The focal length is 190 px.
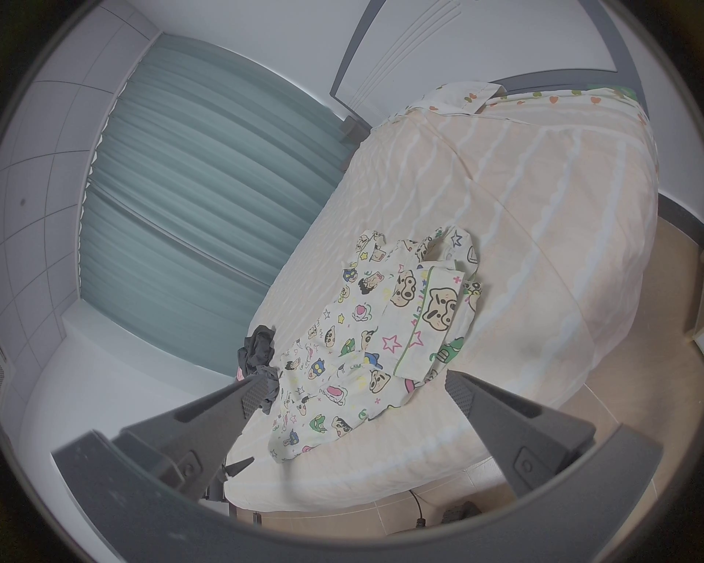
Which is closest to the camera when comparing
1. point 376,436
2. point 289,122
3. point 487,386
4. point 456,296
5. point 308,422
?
point 487,386

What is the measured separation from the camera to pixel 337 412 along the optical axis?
28.2 cm

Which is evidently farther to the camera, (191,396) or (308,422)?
(191,396)

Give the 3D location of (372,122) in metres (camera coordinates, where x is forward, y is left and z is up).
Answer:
(1.040, -0.138, 1.064)

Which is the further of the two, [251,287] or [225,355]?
[225,355]

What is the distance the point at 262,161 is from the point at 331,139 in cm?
62.7

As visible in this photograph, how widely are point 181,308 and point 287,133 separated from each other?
204.8 cm

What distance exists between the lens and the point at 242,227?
1.55m

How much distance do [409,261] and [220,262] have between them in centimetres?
187.9

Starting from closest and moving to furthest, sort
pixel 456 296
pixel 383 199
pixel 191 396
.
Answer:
pixel 456 296
pixel 383 199
pixel 191 396

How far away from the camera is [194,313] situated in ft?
5.60

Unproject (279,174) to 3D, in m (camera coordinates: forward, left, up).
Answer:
(1.437, 0.618, 0.919)

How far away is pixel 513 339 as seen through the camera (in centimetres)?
15.8

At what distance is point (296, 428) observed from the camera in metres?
0.35

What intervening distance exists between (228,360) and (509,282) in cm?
282.9

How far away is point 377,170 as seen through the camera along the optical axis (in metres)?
0.57

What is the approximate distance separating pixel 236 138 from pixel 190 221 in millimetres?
832

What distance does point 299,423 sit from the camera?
13.68 inches

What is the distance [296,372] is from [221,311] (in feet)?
6.00

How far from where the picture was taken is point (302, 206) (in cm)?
162.4

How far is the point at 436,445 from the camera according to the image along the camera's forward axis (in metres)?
0.17

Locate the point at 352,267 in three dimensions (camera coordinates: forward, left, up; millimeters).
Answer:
(481, -2, 36)
